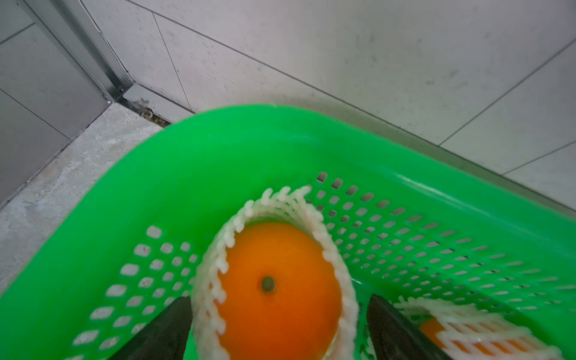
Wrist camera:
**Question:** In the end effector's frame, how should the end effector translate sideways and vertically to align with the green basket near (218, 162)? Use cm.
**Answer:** left 2.7 and up 5.8

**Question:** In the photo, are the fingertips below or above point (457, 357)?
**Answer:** above

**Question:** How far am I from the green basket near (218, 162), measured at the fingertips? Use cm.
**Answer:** 6.7

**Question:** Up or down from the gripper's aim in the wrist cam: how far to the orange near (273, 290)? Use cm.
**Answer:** up 1.1

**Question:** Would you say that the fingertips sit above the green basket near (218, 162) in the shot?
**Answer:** no

